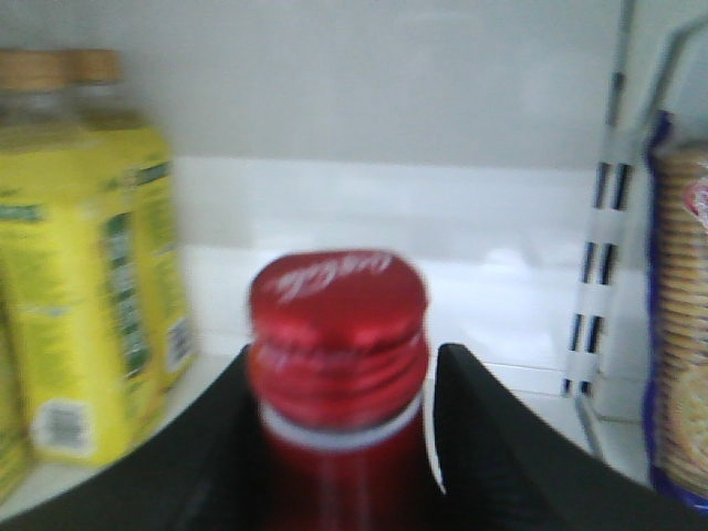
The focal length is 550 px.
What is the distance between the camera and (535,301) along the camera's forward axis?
1.183 ft

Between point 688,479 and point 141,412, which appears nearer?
point 688,479

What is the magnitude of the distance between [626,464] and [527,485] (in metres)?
0.294

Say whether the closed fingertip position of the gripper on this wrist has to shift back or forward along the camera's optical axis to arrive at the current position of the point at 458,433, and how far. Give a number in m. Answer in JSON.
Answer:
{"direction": "back", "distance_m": 0.020}

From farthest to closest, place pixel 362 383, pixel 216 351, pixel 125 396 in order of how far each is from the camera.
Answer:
pixel 216 351 → pixel 125 396 → pixel 362 383

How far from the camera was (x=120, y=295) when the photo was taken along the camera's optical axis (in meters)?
0.291

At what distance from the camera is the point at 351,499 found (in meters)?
0.083

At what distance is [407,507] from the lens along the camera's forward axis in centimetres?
8.9

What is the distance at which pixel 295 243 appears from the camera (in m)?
0.374

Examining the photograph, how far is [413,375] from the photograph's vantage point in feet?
0.283

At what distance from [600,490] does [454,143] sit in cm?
28.2

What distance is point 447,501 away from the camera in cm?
10.7

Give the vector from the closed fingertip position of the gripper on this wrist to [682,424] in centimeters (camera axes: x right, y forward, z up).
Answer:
(15.6, 14.4, -5.4)

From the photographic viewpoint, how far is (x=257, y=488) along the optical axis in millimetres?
102

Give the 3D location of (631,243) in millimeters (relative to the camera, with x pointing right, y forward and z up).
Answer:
(166, 332, 3)

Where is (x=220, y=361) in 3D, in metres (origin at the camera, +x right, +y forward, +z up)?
(-0.098, 0.408, -0.084)

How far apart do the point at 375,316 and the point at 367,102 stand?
268mm

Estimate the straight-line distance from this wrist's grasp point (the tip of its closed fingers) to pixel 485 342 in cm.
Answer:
27.4

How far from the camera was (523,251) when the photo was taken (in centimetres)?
34.9

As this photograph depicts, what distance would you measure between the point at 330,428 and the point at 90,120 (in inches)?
10.49

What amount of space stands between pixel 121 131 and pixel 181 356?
0.156 m

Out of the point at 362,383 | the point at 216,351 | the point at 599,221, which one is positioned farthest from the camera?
the point at 216,351

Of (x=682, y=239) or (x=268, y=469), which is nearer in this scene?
(x=268, y=469)

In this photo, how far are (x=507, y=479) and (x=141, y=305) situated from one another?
0.914ft

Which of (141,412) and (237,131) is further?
(237,131)

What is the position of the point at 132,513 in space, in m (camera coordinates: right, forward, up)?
(-0.024, 0.061, -0.029)

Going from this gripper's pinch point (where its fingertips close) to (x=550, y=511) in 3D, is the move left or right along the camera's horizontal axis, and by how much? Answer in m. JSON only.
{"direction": "right", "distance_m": 0.022}
